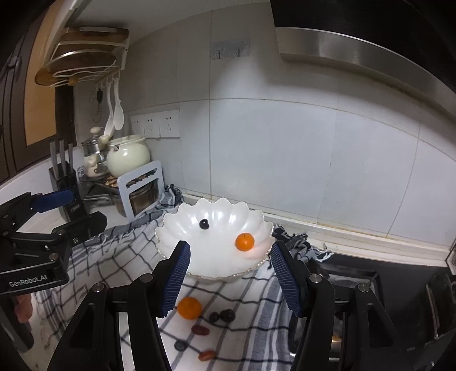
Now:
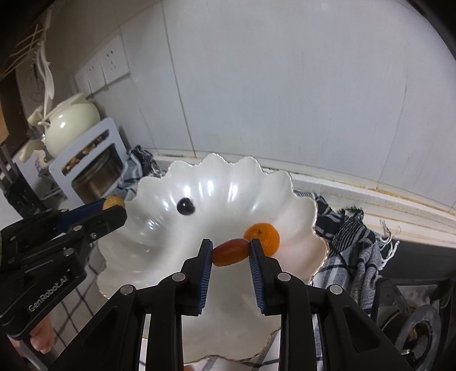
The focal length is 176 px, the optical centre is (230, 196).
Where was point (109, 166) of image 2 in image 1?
[149, 193]
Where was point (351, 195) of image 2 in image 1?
[301, 226]
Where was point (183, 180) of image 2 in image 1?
[205, 210]
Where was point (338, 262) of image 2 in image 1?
hidden
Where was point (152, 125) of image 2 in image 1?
[187, 174]
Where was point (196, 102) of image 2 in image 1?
[218, 167]
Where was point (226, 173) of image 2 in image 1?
[229, 209]
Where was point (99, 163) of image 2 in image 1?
[145, 188]
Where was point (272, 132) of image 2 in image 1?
[256, 189]
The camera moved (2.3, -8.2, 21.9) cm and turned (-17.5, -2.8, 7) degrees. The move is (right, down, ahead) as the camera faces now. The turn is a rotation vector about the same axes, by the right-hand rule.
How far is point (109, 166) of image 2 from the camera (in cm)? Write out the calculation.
Same point in image 1: (149, 193)
Lens distortion: too large to triangulate
Depth ≈ 33.8 cm
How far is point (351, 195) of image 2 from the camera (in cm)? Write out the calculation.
Same point in image 1: (301, 226)
Lens distortion: too large to triangulate
Depth ≈ 24.0 cm
